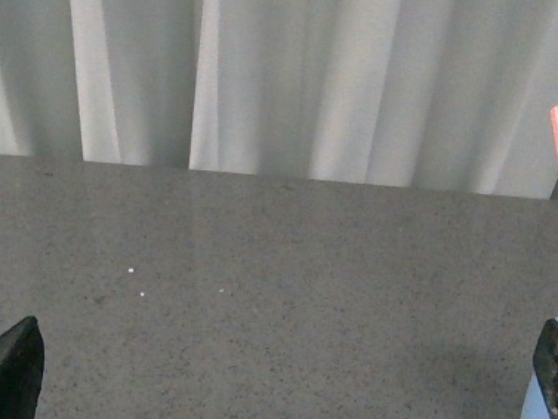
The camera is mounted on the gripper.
**Question:** How far back from the lens is the spot at pixel <79, 326>? Tell me briefly.
**Answer:** It's about 46.2cm away.

**Question:** From where the camera is, is the spot at pixel <216, 305> the more distant one compared to the spot at pixel <347, 25>? Answer yes or no.
**Answer:** no

**Question:** What's the range from the camera to the spot at pixel <358, 88>? Tell me briefly.
**Answer:** Somewhere near 63.1cm.

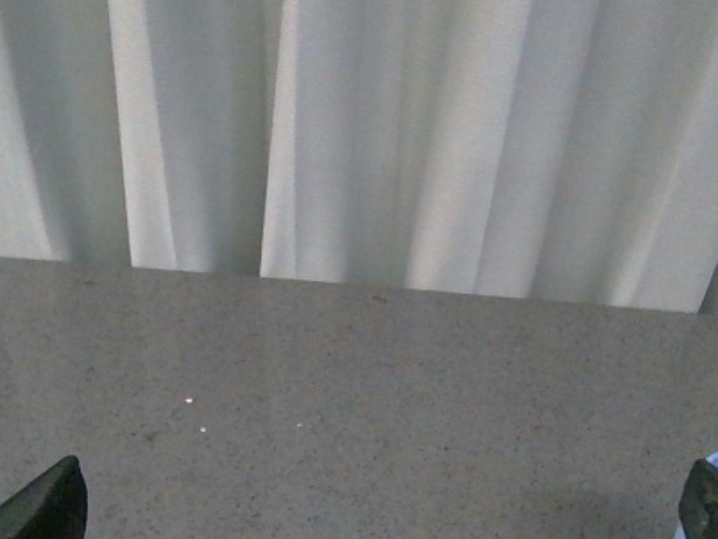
**Question:** How far back from the lens is the spot at pixel <210, 111>? Tell me briefly.
**Answer:** It's about 64.5cm away.

**Question:** From where the camera is, is the spot at pixel <140, 362> the more distant one compared to the spot at pixel <435, 253>? Answer yes or no.
**Answer:** no

**Question:** What's the range from the camera to the spot at pixel <692, 126>? Tell me briefly.
**Answer:** Somewhere near 59.8cm.

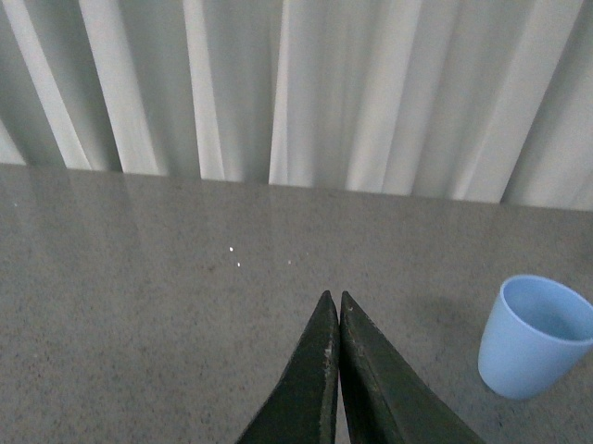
**Question:** How far back from the lens is the spot at pixel <157, 420>? Tell me briefly.
**Answer:** It's about 31.8cm away.

**Question:** From where the camera is, is the spot at pixel <574, 363> the more distant one compared to the spot at pixel <353, 150>? Answer yes or no.
**Answer:** no

**Question:** What's the range from the camera to the spot at pixel <150, 141>? Tell me briefly.
**Answer:** Somewhere near 66.2cm.

